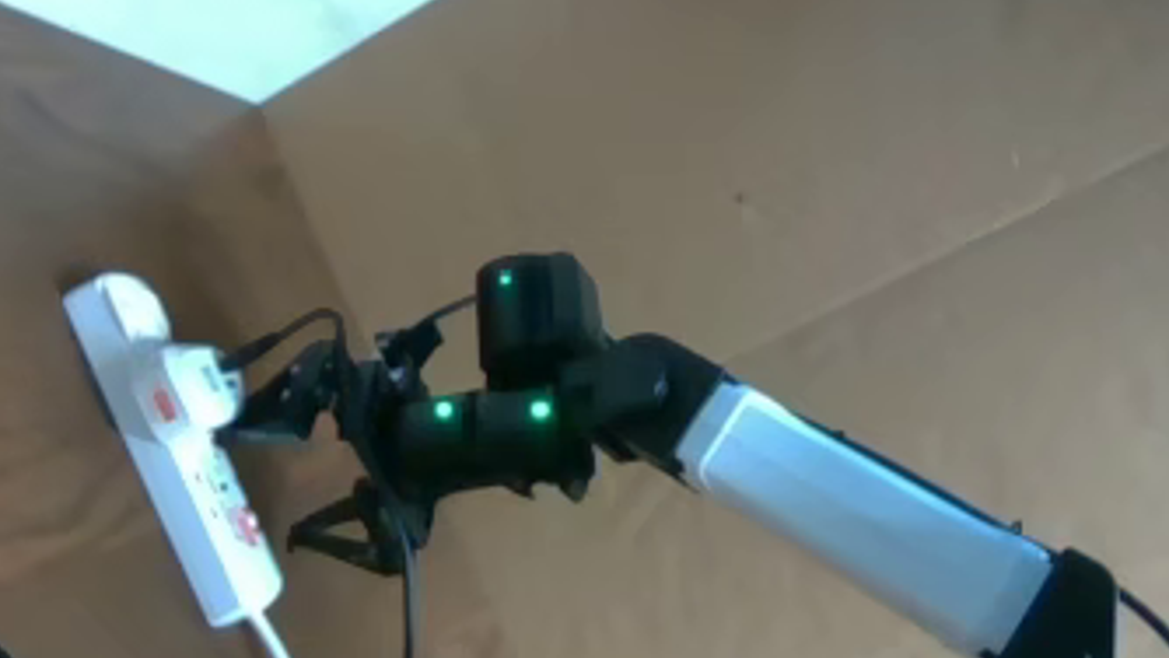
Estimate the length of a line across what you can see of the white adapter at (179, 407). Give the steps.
Physical size ≈ 20.4 cm
Edge pixels: (116, 276), (272, 601)
Size in pixels = √((272 − 116)² + (601 − 276)²) = 361 px
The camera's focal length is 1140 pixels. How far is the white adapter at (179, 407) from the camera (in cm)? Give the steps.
Distance = focal length × physical size / size in pixels = 1140 × 20.4 / 361 = 64.4 cm
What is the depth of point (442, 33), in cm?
103.0
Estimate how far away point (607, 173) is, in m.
0.99
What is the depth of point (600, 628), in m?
1.02
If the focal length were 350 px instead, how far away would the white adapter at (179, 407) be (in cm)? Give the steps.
Distance = focal length × physical size / size in pixels = 350 × 20.4 / 361 = 19.8 cm
